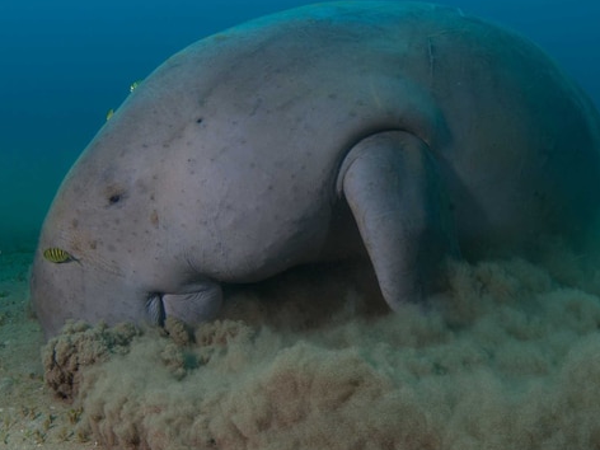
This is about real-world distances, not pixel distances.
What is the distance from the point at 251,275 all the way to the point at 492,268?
1.49 metres

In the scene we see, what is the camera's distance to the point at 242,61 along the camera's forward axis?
428 cm

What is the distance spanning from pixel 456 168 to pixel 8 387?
3.02m

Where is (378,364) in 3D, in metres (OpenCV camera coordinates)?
(0.36, 0.63, 3.17)

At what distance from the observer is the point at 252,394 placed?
10.0 ft

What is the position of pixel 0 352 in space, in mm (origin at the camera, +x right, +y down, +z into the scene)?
(-2015, 872, 5108)

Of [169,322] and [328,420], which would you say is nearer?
[328,420]

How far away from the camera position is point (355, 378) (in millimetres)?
2976

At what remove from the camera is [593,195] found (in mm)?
5237

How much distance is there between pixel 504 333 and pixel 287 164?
1506mm

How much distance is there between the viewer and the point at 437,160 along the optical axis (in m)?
4.29

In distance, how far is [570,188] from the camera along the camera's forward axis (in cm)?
497

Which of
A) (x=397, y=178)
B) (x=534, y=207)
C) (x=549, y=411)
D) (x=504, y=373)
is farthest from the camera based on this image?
(x=534, y=207)

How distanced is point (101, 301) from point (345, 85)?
73.9 inches

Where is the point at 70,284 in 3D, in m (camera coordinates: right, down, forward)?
(-1.31, 0.34, 4.29)

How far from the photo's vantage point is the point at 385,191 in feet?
12.6

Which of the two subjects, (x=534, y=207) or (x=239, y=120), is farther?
(x=534, y=207)

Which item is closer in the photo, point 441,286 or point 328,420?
point 328,420

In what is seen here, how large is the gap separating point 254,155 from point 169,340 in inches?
45.6

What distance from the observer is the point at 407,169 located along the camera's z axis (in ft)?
13.1

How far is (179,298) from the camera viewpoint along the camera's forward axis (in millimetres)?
4241

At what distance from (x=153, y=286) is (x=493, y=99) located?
246 cm

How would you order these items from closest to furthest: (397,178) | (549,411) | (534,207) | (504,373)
(549,411)
(504,373)
(397,178)
(534,207)
